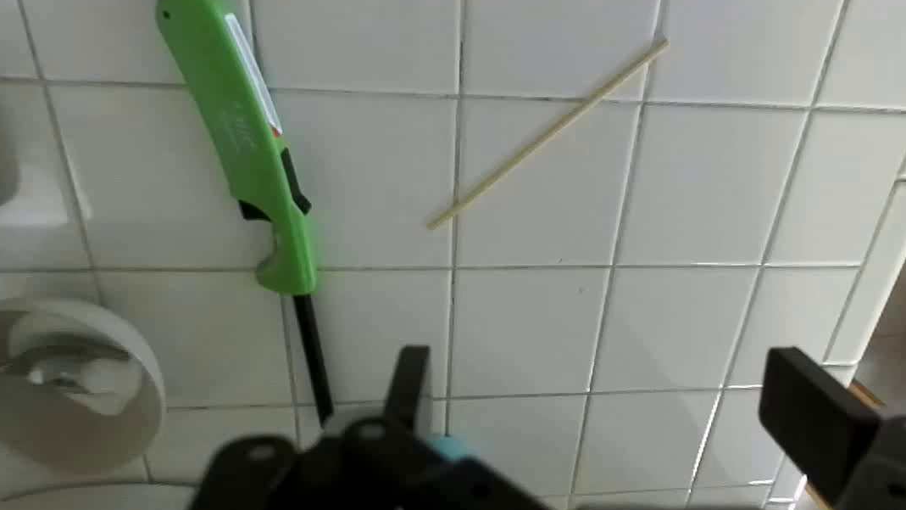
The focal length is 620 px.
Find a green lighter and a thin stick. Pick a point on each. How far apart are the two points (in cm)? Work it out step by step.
Green lighter: at (252, 153), depth ≈ 34.2 cm
Thin stick: at (547, 136), depth ≈ 38.2 cm
Offset across the image ≈ 16.8 cm
Depth offset = 38.2 - 34.2 = 4.0 cm
Total distance = √(offset across the image² + depth offset²) = √(16.8² + 4.0²) = 17.3 cm
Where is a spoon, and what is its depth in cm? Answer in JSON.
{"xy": [65, 366], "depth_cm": 38.5}
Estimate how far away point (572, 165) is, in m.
0.39
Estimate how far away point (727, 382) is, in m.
0.50
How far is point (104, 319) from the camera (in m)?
0.36
